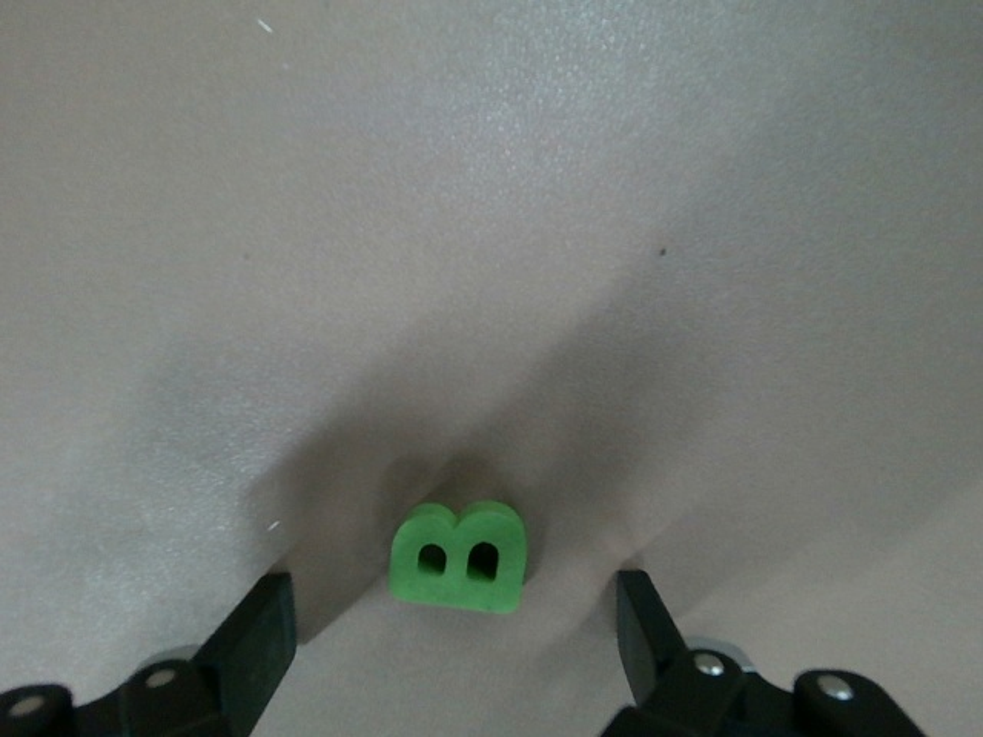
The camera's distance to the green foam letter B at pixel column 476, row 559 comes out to 14.2 cm.
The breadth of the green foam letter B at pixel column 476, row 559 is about 3.1 cm.
